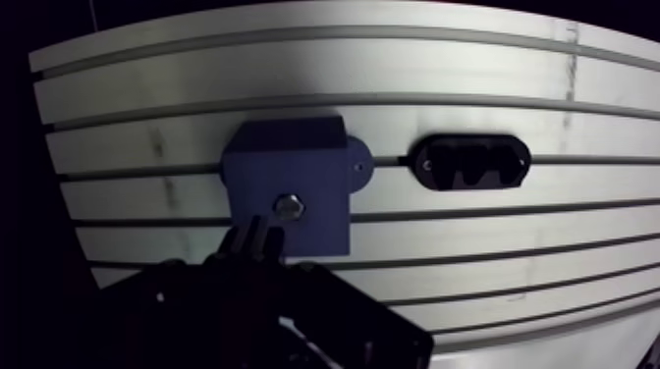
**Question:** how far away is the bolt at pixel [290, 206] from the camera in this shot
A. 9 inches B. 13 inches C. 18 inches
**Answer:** A. 9 inches

